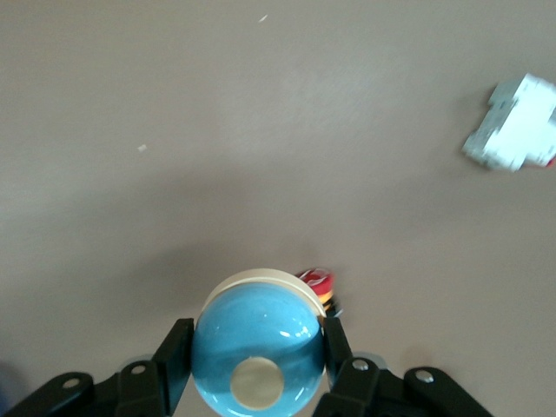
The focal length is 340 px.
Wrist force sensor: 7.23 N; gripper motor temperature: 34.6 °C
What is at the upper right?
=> It is a pale grey-white, blocky device with a bit of red on it, partly cut off by the edge of the picture.
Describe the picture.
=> A black gripper is around a shiny blue rounded object with a cream centre and rim, above a plain grey-beige surface with a pale blocky device and a small red, yellow and black item on it.
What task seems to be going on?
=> The gripper seems to be picking up or holding the shiny blue rounded object.
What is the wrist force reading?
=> The wrist force sensor reads 7.23 N.
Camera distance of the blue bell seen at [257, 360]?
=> 12.1 cm, roughly.
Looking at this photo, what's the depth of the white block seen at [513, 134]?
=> Depth: 31.2 cm.
